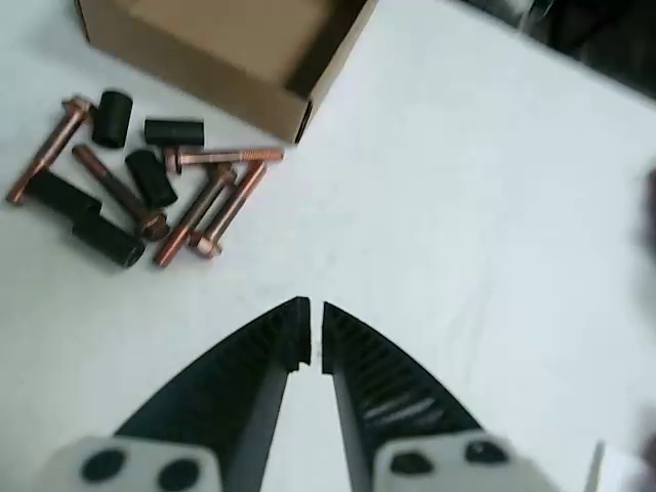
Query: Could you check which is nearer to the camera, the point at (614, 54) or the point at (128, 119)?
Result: Closer: the point at (128, 119)
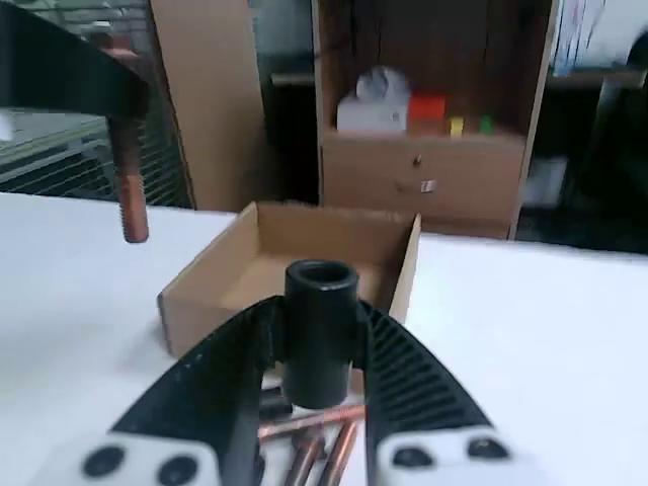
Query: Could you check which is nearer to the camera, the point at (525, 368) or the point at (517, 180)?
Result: Closer: the point at (525, 368)
